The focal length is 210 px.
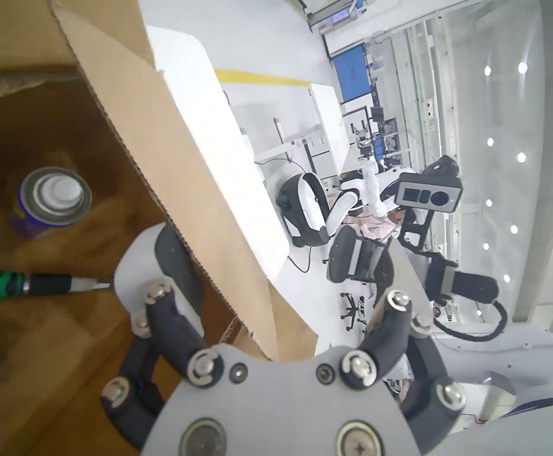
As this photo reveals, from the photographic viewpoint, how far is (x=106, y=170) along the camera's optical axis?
233 mm

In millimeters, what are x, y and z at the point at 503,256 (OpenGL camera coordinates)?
(5889, -773, -5088)

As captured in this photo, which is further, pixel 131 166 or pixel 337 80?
pixel 337 80

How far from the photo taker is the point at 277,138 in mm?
2141

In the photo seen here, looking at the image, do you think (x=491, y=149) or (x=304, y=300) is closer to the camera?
(x=304, y=300)

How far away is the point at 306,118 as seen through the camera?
3.011 m

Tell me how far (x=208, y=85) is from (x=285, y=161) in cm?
185.1

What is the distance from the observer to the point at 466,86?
458.9cm

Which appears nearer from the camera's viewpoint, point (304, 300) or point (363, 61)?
point (304, 300)

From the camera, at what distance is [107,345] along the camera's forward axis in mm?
224

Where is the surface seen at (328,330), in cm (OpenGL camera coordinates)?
(59.4, -129.7, -259.2)

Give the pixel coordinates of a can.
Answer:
(51, 202)

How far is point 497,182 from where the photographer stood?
4741 mm

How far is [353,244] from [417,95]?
284.49 inches

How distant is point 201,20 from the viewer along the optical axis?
140.4 cm

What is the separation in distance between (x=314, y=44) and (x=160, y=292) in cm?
575.3

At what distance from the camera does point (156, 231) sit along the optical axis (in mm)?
92

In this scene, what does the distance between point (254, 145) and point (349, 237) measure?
174.1cm
